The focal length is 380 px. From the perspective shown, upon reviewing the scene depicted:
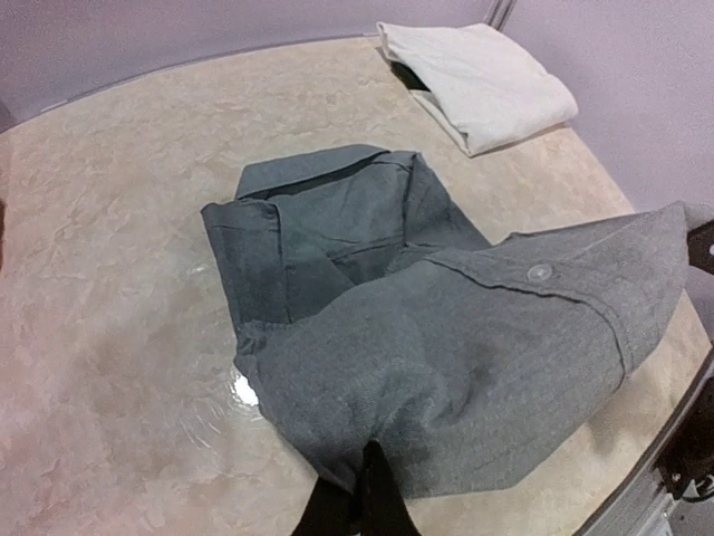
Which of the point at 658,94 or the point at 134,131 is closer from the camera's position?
the point at 134,131

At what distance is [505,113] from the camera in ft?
1.50

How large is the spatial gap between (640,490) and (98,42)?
85.0 centimetres

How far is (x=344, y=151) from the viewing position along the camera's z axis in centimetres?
39.9

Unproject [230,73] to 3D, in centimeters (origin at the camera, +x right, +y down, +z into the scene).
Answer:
(-16.5, -25.2, 44.7)

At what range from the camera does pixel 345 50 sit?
511 mm

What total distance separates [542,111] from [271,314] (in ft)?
1.53

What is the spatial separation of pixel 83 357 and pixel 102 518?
0.14 m

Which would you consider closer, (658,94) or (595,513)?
(595,513)

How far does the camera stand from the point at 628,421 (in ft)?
1.05

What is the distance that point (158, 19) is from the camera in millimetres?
385

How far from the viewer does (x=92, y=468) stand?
0.732 feet

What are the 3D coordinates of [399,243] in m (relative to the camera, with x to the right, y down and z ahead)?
(0.041, -0.016, 0.339)

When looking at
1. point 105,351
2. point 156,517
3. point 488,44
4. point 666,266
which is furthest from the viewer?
point 488,44

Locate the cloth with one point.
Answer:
[445, 334]

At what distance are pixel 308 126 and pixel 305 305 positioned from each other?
226 millimetres

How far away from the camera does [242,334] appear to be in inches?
11.36

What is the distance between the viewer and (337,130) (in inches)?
16.78
